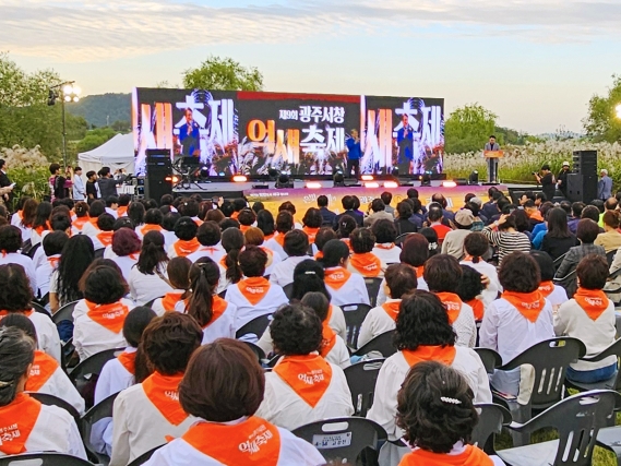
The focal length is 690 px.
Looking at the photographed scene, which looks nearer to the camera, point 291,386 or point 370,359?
point 291,386

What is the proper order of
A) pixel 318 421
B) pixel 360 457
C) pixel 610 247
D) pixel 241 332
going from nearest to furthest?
pixel 318 421 < pixel 360 457 < pixel 241 332 < pixel 610 247

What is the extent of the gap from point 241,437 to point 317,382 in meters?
1.03

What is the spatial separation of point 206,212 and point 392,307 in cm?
538

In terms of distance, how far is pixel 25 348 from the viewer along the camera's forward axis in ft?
8.92

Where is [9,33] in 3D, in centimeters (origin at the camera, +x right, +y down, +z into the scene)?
(-1895, -1256, 4345)

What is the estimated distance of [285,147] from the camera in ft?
71.6

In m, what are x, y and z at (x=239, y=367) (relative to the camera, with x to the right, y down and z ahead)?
(-0.22, 0.42, 2.15)

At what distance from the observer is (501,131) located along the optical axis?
6670 cm

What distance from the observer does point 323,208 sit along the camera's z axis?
10.9 meters

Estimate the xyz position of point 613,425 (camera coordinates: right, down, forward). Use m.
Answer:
(1.68, 1.06, 3.82)

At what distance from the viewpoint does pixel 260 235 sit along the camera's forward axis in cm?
700

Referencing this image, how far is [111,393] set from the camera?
3464 mm

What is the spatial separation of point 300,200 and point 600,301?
11343 millimetres

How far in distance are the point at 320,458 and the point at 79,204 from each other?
8098mm

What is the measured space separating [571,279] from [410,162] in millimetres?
16970

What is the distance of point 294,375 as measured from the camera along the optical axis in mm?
3156

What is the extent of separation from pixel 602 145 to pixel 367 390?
2700 cm

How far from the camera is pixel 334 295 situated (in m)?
5.50

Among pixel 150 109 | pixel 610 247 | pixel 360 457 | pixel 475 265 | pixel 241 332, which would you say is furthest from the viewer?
pixel 150 109

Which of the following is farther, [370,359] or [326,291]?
[326,291]

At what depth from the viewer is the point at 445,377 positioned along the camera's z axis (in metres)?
2.12

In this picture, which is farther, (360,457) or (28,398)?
(360,457)
